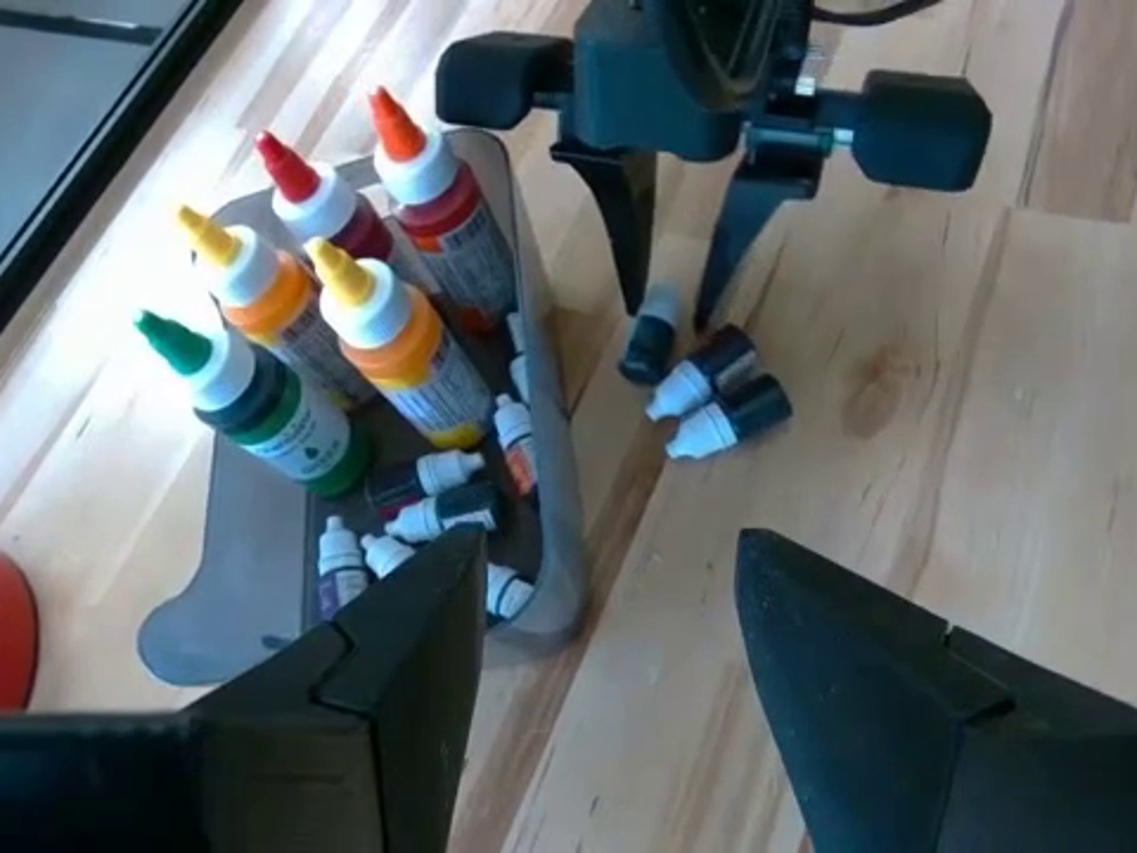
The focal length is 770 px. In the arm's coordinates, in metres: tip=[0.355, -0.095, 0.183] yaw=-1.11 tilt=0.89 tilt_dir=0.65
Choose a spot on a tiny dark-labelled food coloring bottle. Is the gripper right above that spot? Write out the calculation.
Tiny dark-labelled food coloring bottle: pixel (721, 366)
Going straight down, the gripper lands at: (703, 740)
Gap right in the picture: about 0.020 m
Gap up in the picture: about 0.131 m
Picture right, in the arm's axes = (cos(yaw), sin(yaw)) = (cos(-1.11), sin(-1.11)) = (0.445, -0.896)
Picture up, in the arm's axes = (-sin(yaw), cos(yaw)) = (0.896, 0.445)
Move = gap right * picture right + gap up * picture up = 0.020 * (0.445, -0.896) + 0.131 * (0.896, 0.445) = (0.126, 0.040) m
Target = tip + move = (0.355, -0.095) + (0.126, 0.040) = (0.481, -0.055) m
Length of the move = sqrt(0.126^2 + 0.040^2) = 0.132 m
Lined up (within 0.02 m)? 0.132 >= 0.02, so no
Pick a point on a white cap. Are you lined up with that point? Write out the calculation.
White cap: pixel (316, 216)
Going straight down, the gripper lands at: (703, 740)
Gap right in the picture: about -0.115 m
Gap up in the picture: about 0.166 m
Picture right, in the arm's axes = (cos(yaw), sin(yaw)) = (cos(-1.11), sin(-1.11)) = (0.445, -0.896)
Picture up, in the arm's axes = (-sin(yaw), cos(yaw)) = (0.896, 0.445)
Move = gap right * picture right + gap up * picture up = -0.115 * (0.445, -0.896) + 0.166 * (0.896, 0.445) = (0.098, 0.177) m
Target = tip + move = (0.355, -0.095) + (0.098, 0.177) = (0.453, 0.082) m
Length of the move = sqrt(0.098^2 + 0.177^2) = 0.202 m
Lined up (within 0.02 m)? 0.202 >= 0.02, so no
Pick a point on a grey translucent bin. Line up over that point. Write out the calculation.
Grey translucent bin: pixel (188, 640)
Going straight down, the gripper lands at: (703, 740)
Gap right in the picture: about -0.158 m
Gap up in the picture: about 0.026 m
Picture right, in the arm's axes = (cos(yaw), sin(yaw)) = (cos(-1.11), sin(-1.11)) = (0.445, -0.896)
Picture up, in the arm's axes = (-sin(yaw), cos(yaw)) = (0.896, 0.445)
Move = gap right * picture right + gap up * picture up = -0.158 * (0.445, -0.896) + 0.026 * (0.896, 0.445) = (-0.047, 0.153) m
Target = tip + move = (0.355, -0.095) + (-0.047, 0.153) = (0.308, 0.058) m
Length of the move = sqrt((-0.047)^2 + 0.153^2) = 0.160 m
Lined up before the move (within 0.02 m)? 0.160 >= 0.02, so no
